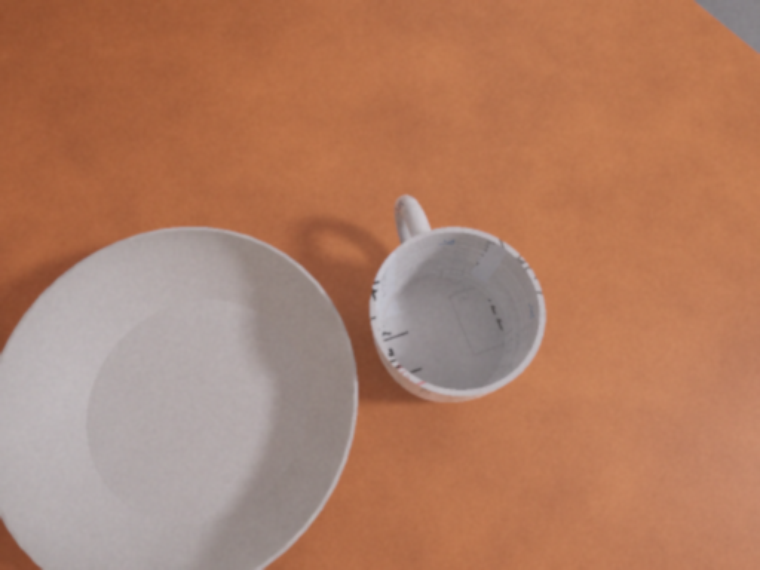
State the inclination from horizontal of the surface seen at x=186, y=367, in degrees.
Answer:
0
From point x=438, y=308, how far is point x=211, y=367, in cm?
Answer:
12
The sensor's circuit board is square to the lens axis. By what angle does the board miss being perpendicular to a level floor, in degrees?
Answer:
72
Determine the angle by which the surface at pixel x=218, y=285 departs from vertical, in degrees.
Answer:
51
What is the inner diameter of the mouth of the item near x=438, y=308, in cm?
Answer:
7
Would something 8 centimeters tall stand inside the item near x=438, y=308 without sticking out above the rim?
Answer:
Nope.
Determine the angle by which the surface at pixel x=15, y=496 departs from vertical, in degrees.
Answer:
17
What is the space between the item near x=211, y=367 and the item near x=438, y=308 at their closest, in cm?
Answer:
1
